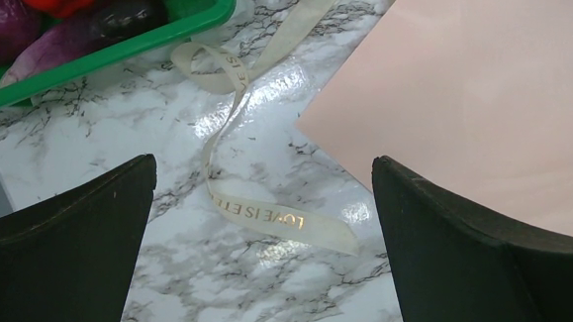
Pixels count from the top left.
> Tell me whether the jaws would still fall short of the paper near (468, 85) once pushed 10 centimetres along their axis.
Yes
> Give the straight-line distance between the cream ribbon and the tool tip.
19.3 centimetres
> In image terms, is the paper near (468, 85) left of the end effector?
No
